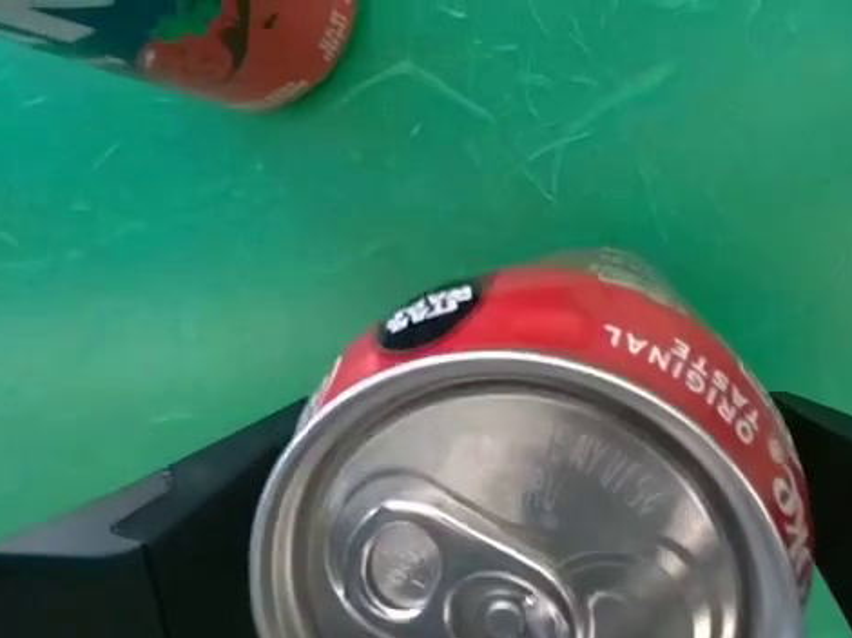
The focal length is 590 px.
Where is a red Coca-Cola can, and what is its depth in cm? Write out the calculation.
Position in the image: (537, 495)
Edges: (287, 451), (793, 451)
Span in the image = 793 − 287 = 506 px
Physical span ≈ 6.4 cm
Depth = focal length × physical span ÷ span in the image = 590 × 6.4 ÷ 506 = 7.5 cm
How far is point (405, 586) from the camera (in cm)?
7.2
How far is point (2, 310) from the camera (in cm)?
21.7
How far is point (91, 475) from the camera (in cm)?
22.0
